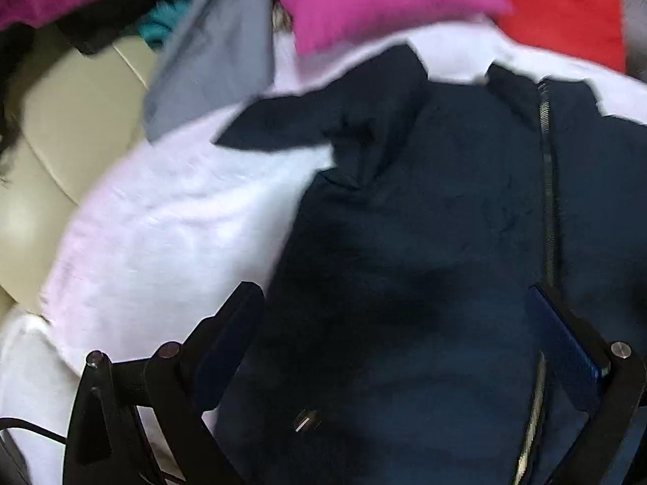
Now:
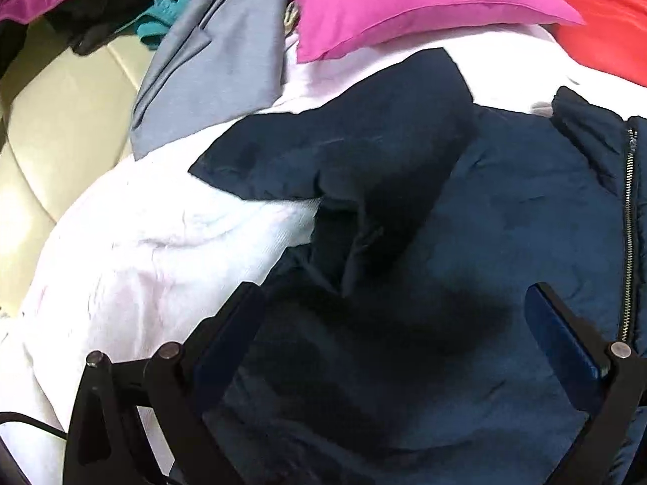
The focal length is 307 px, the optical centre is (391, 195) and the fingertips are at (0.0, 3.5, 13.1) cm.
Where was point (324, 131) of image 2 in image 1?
[323, 104]
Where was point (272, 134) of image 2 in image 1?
[282, 110]
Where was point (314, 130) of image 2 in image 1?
[316, 105]
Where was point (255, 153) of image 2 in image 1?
[274, 122]
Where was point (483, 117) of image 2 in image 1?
[435, 87]
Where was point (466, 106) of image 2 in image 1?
[423, 78]
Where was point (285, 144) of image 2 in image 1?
[295, 115]
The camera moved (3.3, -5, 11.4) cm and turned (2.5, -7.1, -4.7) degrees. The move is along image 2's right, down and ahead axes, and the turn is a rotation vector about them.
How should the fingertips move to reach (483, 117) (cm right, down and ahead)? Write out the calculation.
Same point in image 1: (435, 87)
Lens distortion: too large to triangulate
Depth ~ 27.8 cm
Right of the camera ~ 8.8 cm
Down from the camera ~ -7.5 cm
From the fingertips = (right, down, depth) - fingertips = (8.8, -7.5, 27.8) - (0.0, 3.5, 13.1) = (8.8, -11.0, 14.7) cm
Between the fingers? no
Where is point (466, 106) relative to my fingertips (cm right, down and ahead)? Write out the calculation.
Same point in image 1: (423, 78)
Lens distortion: too large to triangulate
Depth ~ 21.1 cm
Right of the camera ~ 5.4 cm
Down from the camera ~ -6.5 cm
From the fingertips = (right, down, depth) - fingertips = (5.4, -6.5, 21.1) - (0.0, 3.5, 13.1) = (5.4, -10.0, 8.0) cm
Between the fingers? no
